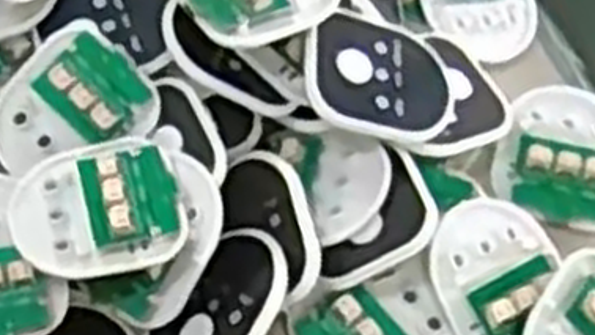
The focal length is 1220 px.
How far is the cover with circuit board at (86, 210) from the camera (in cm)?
41.0
